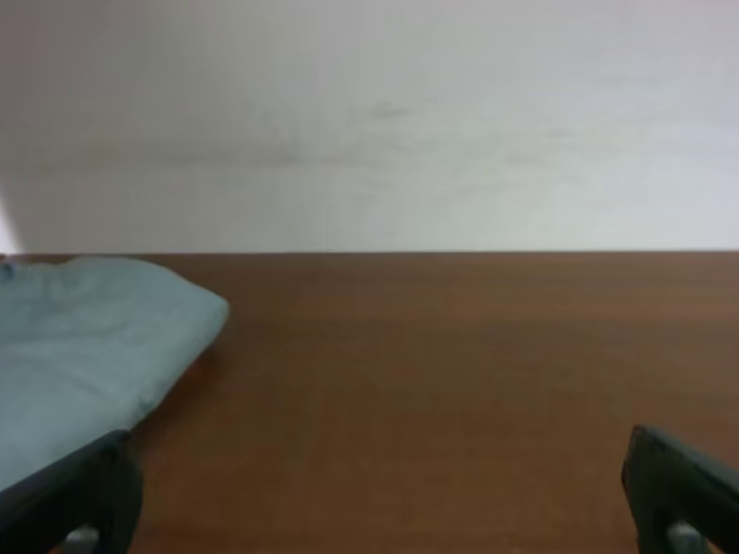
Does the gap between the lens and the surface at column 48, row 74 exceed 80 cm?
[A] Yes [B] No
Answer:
[B] No
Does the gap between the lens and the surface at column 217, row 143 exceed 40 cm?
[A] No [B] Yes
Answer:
[B] Yes
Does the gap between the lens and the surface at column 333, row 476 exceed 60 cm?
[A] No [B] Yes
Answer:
[A] No
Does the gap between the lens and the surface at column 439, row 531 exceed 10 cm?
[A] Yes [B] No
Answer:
[A] Yes
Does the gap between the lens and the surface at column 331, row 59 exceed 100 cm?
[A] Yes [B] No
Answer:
[B] No
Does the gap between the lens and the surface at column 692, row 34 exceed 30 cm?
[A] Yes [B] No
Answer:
[A] Yes
